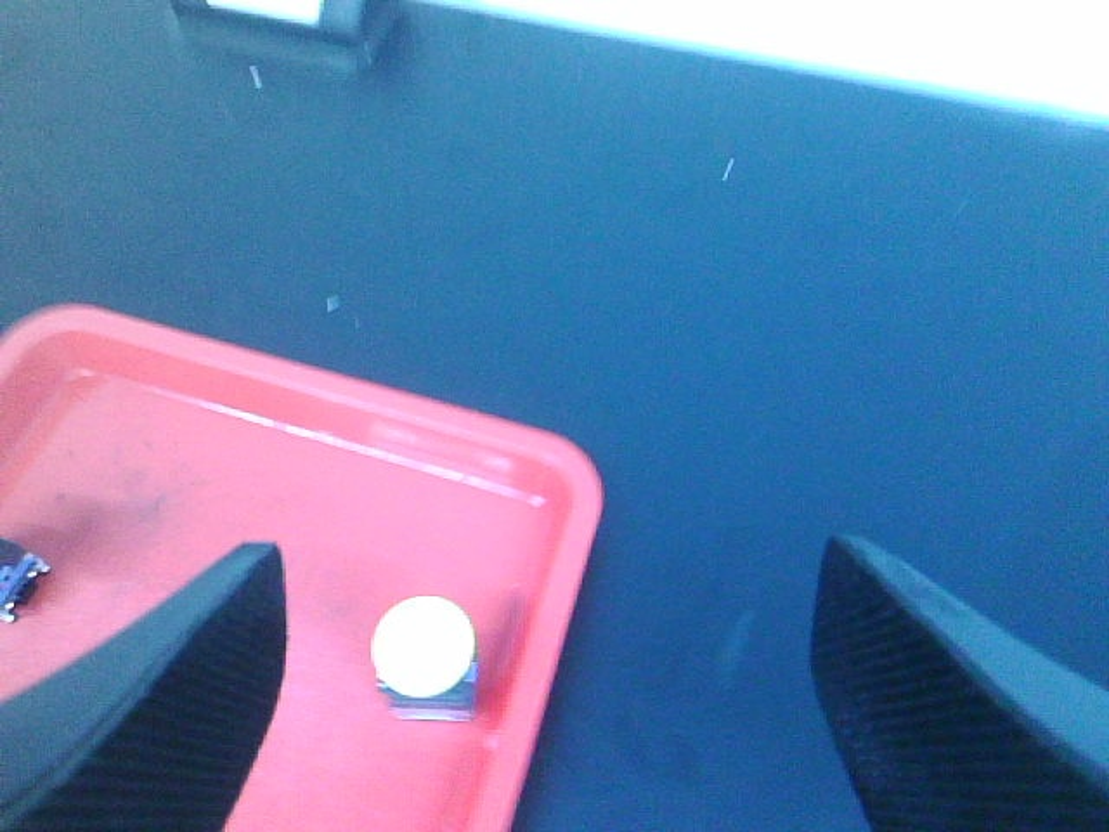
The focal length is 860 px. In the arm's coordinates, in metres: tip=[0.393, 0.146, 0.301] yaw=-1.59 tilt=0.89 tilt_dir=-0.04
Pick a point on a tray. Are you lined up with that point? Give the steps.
Tray: at (160, 446)
Where the gripper would land, going straight down: (513, 793)
Offset right in the image ≈ -0.198 m
Offset up in the image ≈ 0.174 m
Image right, in the arm's axes = (cos(yaw), sin(yaw)) = (cos(-1.59), sin(-1.59)) = (-0.019, -1.000)
Image up, in the arm's axes = (-sin(yaw), cos(yaw)) = (1.000, -0.019)
Move = offset right * image right + offset up * image up = -0.198 * (-0.019, -1.000) + 0.174 * (1.000, -0.019) = (0.178, 0.195) m
New position = tip + move = (0.393, 0.146) + (0.178, 0.195) = (0.571, 0.341) m
Length of the move = sqrt(0.178^2 + 0.195^2) = 0.264 m
Lined up (within 0.02 m)? 0.264 >= 0.02, so no
